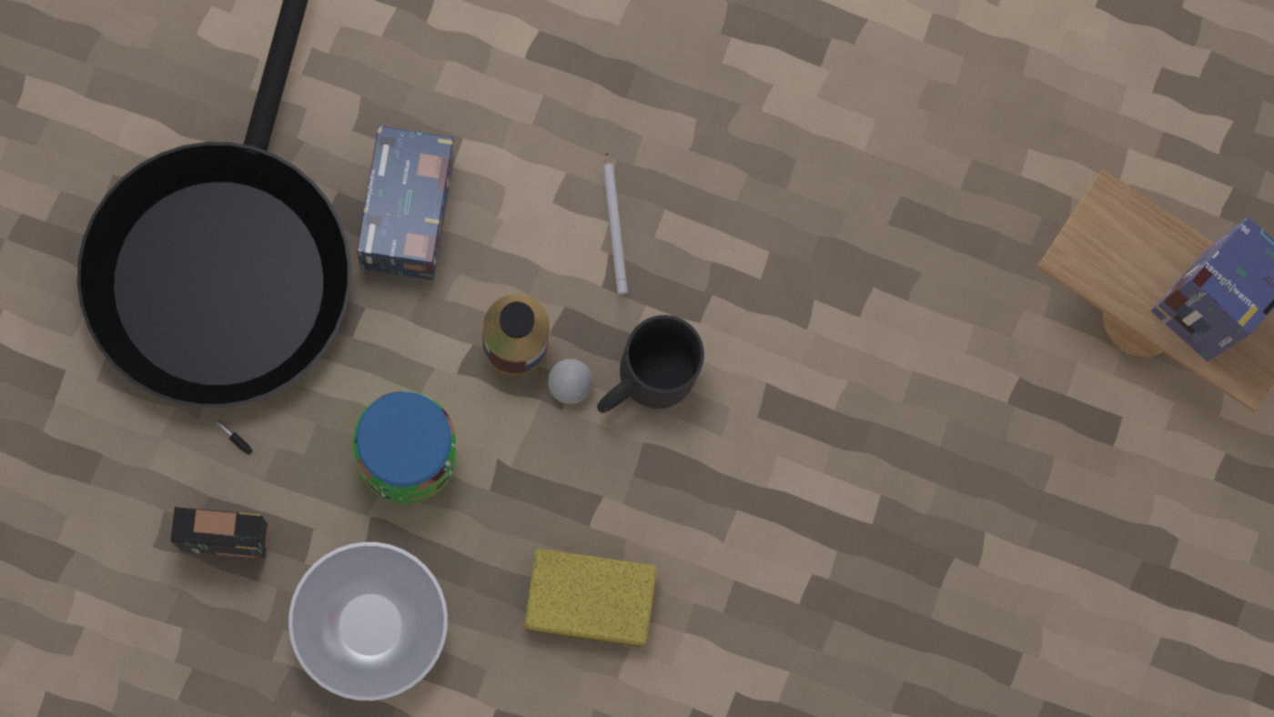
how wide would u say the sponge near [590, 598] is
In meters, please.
0.07 m
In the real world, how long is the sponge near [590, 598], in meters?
0.11 m
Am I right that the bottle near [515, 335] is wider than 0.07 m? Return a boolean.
false
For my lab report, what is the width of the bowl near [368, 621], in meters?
0.14 m
